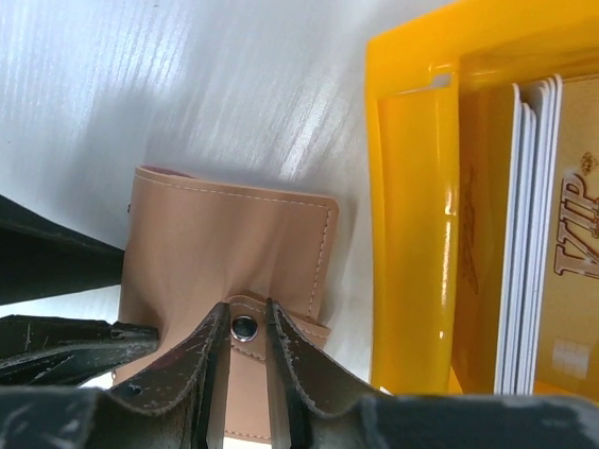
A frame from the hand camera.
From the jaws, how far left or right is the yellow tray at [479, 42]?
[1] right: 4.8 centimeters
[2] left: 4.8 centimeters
[1]

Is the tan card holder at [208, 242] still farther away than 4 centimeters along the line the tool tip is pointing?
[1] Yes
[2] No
[2]

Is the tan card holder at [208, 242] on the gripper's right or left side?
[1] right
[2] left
[2]

